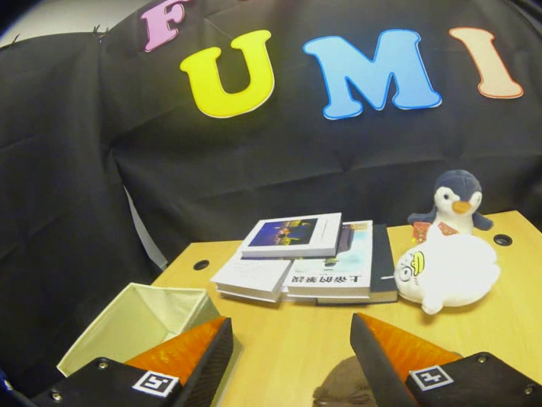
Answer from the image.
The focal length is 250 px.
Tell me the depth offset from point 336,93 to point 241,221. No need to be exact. ~11 inches
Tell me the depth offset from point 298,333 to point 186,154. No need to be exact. ~19 inches
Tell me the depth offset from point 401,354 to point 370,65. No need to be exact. ~19 inches
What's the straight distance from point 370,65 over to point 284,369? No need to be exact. ~33 inches
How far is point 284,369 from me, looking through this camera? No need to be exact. ~13 inches
